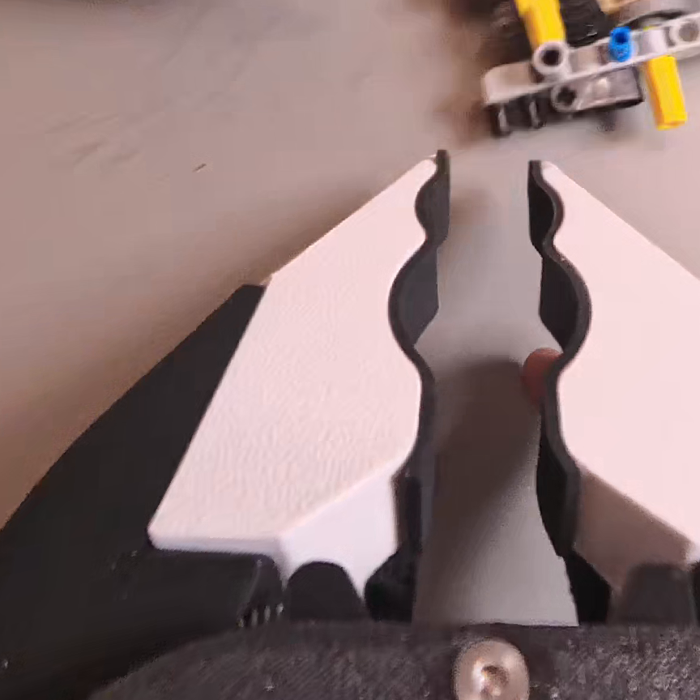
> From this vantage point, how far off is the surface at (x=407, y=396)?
About 8.1 centimeters
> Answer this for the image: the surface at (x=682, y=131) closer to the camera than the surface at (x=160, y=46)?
Yes
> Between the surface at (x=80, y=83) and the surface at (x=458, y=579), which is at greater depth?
The surface at (x=80, y=83)
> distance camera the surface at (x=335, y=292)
About 9.7 centimeters
